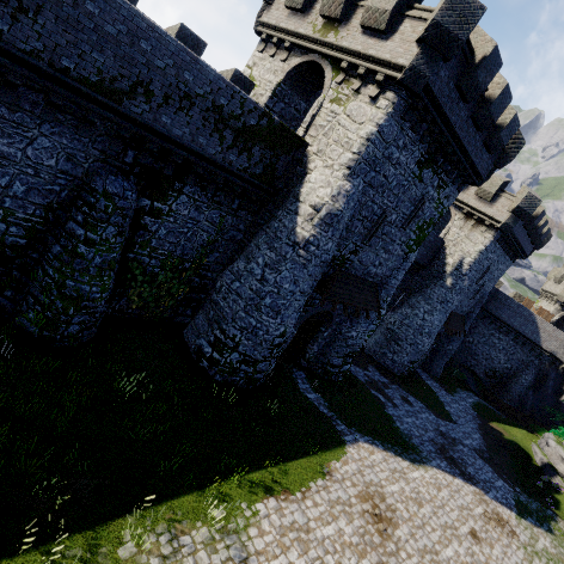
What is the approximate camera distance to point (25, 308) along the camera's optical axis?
1228cm

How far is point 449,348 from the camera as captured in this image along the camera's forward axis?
124 ft

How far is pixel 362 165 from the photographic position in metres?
14.9

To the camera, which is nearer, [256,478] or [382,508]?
[256,478]

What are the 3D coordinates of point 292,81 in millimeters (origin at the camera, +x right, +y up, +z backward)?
(503, 9752, -18087)

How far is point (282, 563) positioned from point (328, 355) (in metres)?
12.9

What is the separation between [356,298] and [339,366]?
5903 mm

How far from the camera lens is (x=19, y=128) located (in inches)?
405

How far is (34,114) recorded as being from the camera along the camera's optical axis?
10.3 meters

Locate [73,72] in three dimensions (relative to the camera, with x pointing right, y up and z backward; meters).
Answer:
(-5.50, 5.56, -9.80)

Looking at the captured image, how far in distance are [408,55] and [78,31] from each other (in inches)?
418

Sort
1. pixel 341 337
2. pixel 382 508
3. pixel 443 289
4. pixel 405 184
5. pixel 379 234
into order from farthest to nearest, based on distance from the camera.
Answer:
pixel 443 289, pixel 341 337, pixel 379 234, pixel 405 184, pixel 382 508

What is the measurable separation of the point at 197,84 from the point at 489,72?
439 inches

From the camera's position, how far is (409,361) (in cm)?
3194

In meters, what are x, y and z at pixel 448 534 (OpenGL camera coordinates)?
(6.90, -10.38, -16.38)

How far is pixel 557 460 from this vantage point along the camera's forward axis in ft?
101

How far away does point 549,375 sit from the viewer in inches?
1685

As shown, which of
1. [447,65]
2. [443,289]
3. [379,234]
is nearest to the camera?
[447,65]

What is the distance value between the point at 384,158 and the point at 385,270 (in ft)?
25.3

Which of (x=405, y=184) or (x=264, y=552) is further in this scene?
(x=405, y=184)

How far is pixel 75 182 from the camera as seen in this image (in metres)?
12.0

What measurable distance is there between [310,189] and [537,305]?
1859 inches

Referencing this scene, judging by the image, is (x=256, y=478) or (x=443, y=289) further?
(x=443, y=289)
